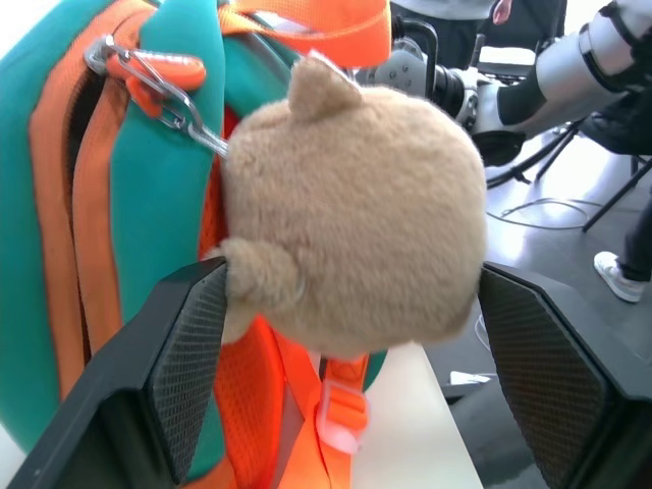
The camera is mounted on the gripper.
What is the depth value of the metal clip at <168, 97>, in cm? It's 10.2 cm away.
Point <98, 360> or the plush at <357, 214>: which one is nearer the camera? That would be point <98, 360>.
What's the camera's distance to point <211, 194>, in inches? Its depth is about 4.2 in.
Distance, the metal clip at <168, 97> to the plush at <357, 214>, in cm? approx 5.7 cm
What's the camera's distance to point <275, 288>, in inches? Roughly 3.8 in.
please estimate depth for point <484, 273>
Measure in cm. Point <484, 273> sits about 9.7 cm away.
